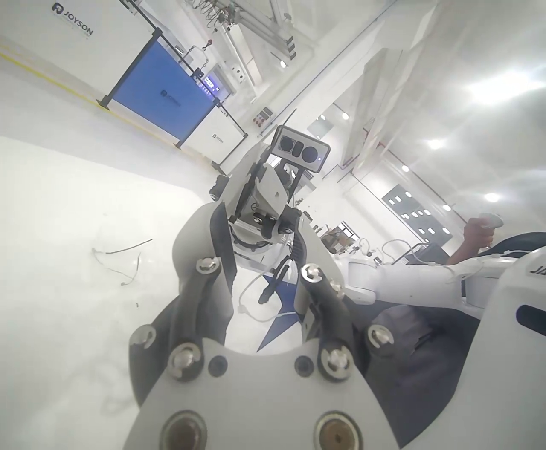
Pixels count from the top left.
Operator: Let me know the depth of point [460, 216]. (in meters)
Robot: Around 5.553 meters.
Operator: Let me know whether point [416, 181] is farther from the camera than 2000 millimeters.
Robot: yes
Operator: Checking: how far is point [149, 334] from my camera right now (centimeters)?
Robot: Close to 7.0 centimeters.
